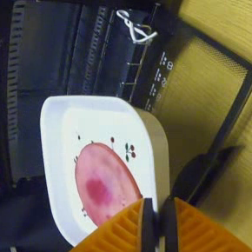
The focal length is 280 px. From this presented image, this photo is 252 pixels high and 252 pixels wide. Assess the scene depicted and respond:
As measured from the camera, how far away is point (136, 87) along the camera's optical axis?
0.304 metres

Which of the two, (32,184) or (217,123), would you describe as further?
(32,184)

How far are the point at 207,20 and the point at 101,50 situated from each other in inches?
6.61

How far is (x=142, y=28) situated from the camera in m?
0.252

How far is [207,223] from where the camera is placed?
12.0 centimetres

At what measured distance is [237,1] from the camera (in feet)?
0.725

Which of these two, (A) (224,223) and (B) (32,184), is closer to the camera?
(A) (224,223)

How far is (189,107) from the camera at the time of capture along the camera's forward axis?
29.8cm

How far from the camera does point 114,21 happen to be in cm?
34.4

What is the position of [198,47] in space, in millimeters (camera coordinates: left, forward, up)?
(-73, 271, 91)

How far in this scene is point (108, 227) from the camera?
124 millimetres

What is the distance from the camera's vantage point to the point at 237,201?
0.877ft

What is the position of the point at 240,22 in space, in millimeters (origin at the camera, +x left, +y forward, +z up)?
(-102, 224, 105)

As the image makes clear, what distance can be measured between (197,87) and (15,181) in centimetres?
26.4

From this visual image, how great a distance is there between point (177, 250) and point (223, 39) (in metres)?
0.220
